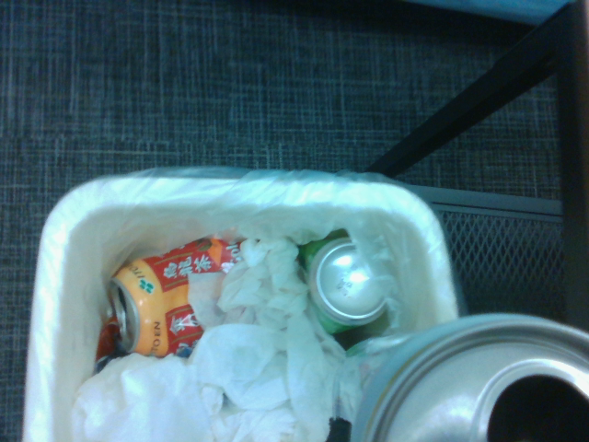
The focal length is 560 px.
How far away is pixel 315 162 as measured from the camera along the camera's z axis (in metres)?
0.754

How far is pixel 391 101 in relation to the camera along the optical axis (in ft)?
2.588

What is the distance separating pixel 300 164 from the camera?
0.750 m

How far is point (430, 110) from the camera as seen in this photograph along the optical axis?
0.797 m
